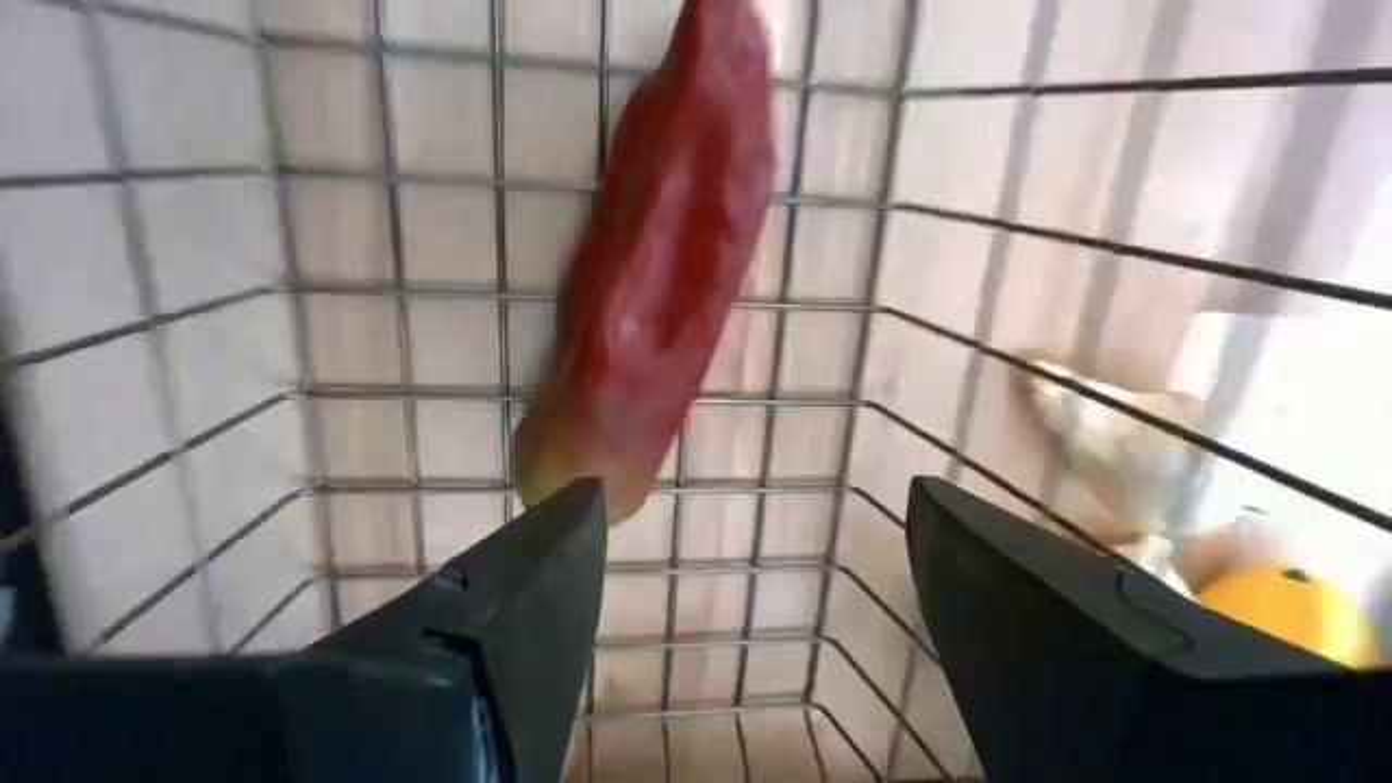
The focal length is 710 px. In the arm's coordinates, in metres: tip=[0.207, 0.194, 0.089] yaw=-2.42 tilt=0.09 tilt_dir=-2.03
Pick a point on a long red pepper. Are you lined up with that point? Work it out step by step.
Long red pepper: at (664, 242)
Going straight down, the gripper lands at: (708, 353)
Gap right in the picture ≈ -0.013 m
Gap up in the picture ≈ 0.032 m
Picture right, in the arm's axes = (cos(yaw), sin(yaw)) = (cos(-2.42), sin(-2.42)) = (-0.751, -0.661)
Picture up, in the arm's axes = (-sin(yaw), cos(yaw)) = (0.661, -0.751)
Move = gap right · picture right + gap up · picture up = -0.013 · (-0.751, -0.661) + 0.032 · (0.661, -0.751) = (0.031, -0.015) m
Target = tip + move = (0.207, 0.194) + (0.031, -0.015) = (0.238, 0.179) m
Length of the move = √(0.031² + (-0.015)²) = 0.034 m
Lined up (within 0.02 m)? 0.034 ≥ 0.02, so no
